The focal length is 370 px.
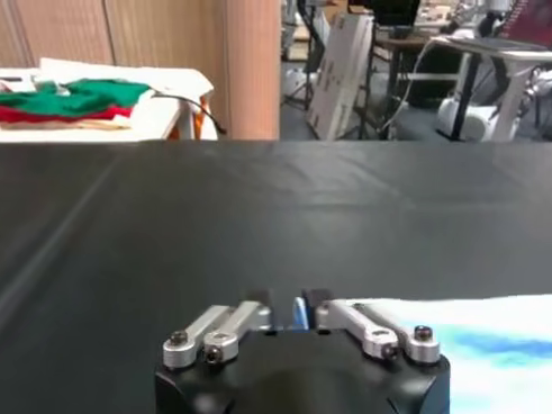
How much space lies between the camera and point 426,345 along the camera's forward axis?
5.88 inches

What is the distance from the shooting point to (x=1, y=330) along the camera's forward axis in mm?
253

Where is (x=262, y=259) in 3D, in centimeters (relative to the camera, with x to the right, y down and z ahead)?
(-1.2, 4.6, 32.6)

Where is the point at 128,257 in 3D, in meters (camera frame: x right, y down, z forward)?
(-0.130, 0.044, 0.324)

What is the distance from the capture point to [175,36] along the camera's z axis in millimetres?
1598

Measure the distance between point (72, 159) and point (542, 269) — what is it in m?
0.550

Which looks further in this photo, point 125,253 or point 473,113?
point 473,113

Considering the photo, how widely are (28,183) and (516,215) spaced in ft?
1.811

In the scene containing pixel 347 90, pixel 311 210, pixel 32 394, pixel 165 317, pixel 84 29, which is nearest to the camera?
pixel 32 394

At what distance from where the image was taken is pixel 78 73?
2.364 feet

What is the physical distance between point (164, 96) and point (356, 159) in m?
0.471

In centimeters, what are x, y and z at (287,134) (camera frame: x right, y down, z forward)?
(8.8, -57.6, 294.3)

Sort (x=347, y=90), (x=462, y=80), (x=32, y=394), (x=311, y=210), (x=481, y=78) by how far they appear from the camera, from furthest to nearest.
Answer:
(x=462, y=80)
(x=481, y=78)
(x=347, y=90)
(x=311, y=210)
(x=32, y=394)

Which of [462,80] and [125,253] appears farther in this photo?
[462,80]

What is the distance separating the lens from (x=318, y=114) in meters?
2.938

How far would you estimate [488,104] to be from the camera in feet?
9.520

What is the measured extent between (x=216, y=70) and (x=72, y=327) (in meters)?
1.685

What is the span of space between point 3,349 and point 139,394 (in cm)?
10.3

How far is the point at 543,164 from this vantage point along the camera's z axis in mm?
504

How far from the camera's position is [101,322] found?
262 mm

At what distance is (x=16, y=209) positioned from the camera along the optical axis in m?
0.383

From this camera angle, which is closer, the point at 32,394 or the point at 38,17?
the point at 32,394

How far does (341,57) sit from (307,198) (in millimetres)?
2304
